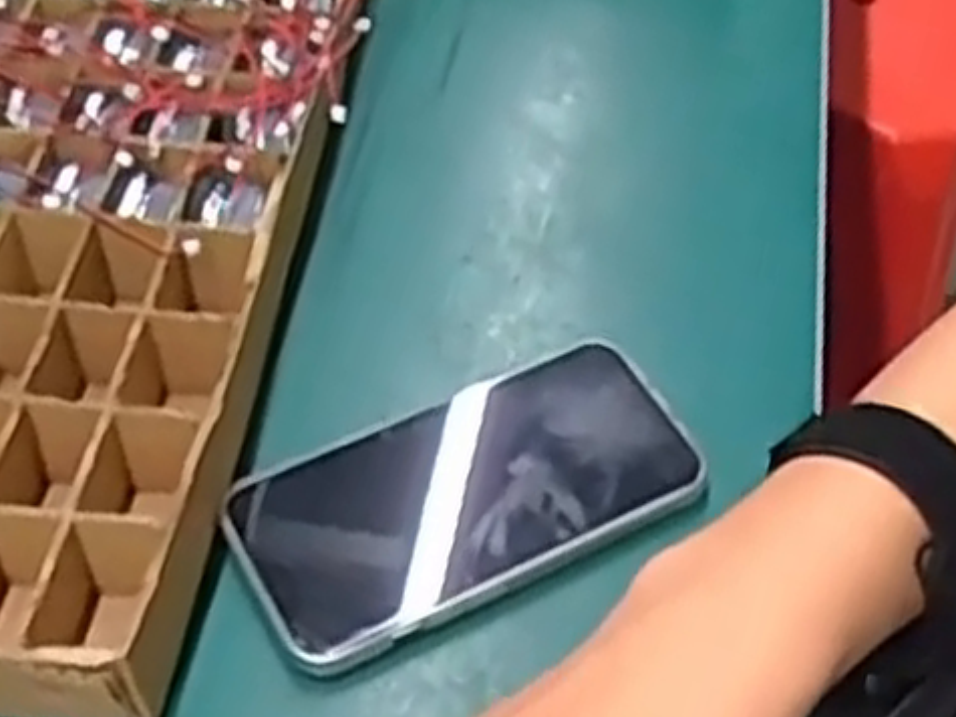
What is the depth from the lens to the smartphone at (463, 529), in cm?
48.4
